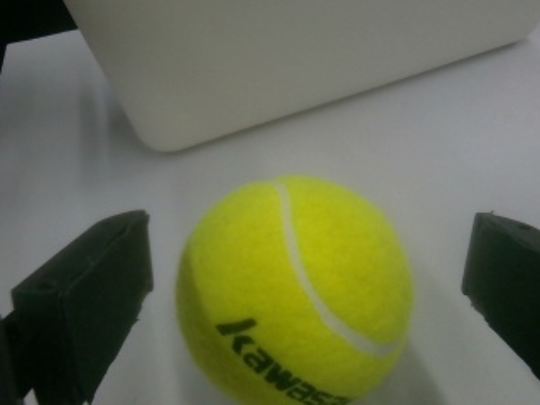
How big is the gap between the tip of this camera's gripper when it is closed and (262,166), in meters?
0.086

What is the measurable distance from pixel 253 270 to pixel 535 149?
0.576 ft

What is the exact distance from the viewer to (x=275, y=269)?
79 mm

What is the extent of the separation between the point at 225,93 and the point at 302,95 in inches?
1.78

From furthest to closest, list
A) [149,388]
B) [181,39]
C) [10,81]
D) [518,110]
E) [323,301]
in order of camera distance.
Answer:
1. [10,81]
2. [518,110]
3. [181,39]
4. [149,388]
5. [323,301]

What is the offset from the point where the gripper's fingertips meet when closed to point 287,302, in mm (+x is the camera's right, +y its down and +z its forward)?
(-6, 15, -35)

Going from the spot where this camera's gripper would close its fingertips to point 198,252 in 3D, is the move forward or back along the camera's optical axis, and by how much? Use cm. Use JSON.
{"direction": "back", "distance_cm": 2.1}

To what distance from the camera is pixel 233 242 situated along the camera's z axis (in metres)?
0.086

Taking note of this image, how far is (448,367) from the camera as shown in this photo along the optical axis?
0.401 feet

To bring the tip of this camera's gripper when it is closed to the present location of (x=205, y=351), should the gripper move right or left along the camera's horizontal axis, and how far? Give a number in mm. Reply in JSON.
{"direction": "left", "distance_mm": 25}

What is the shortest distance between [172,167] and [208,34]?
7.3cm

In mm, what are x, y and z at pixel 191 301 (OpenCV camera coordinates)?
(-19, 24, 89)

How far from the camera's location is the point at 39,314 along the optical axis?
5.2 centimetres

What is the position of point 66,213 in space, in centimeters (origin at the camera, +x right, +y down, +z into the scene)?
(-10.4, 0.6, 18.7)

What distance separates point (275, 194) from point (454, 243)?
0.325 feet

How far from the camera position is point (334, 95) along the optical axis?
212 mm

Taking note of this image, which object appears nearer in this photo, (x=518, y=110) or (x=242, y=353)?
(x=242, y=353)

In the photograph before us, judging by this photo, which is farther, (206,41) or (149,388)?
(206,41)

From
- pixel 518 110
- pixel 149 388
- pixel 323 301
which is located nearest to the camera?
pixel 323 301

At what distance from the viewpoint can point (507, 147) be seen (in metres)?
0.184

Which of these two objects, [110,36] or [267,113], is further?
[267,113]

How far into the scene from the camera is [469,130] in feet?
0.640

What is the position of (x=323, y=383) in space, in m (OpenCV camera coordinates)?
(0.012, 0.040, 0.081)

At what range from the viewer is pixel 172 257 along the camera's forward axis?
162 mm

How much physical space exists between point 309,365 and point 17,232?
0.170m

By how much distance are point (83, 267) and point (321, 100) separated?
17.8cm

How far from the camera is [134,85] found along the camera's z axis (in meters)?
0.166
